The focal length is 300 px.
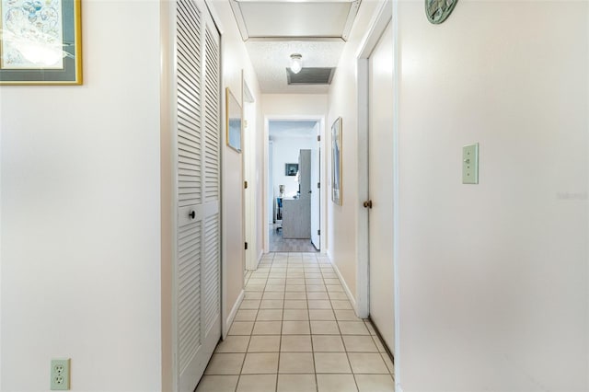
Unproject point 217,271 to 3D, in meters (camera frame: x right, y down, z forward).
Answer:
(-0.50, 0.50, 1.97)

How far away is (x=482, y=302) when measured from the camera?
83 cm

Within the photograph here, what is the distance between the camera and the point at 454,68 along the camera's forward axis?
3.14ft

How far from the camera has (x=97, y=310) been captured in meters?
1.15

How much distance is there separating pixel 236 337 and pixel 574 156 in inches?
80.8

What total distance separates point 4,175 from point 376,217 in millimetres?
1967

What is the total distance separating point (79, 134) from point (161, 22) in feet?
1.71

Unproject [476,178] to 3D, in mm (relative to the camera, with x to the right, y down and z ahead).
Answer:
(514, -51, 850)

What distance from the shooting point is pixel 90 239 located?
3.73 ft

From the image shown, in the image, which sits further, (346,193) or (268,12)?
(346,193)

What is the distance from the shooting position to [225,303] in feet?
6.78

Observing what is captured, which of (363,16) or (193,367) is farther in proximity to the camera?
(363,16)

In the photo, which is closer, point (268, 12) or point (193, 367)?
point (193, 367)

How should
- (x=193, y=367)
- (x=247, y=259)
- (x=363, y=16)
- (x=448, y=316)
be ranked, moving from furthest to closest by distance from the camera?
1. (x=247, y=259)
2. (x=363, y=16)
3. (x=193, y=367)
4. (x=448, y=316)

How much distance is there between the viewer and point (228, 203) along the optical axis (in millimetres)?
2168

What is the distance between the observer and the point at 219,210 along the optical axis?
1983 millimetres

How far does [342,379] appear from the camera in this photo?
1619 mm

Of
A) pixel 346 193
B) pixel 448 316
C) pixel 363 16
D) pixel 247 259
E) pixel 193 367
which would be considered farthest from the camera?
pixel 247 259

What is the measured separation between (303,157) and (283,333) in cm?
393

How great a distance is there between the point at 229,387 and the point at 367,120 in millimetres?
1988

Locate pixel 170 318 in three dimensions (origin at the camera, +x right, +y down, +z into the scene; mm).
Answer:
(-500, 496, 1215)

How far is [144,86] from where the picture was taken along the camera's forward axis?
1.12 m

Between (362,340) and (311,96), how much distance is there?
3461 millimetres
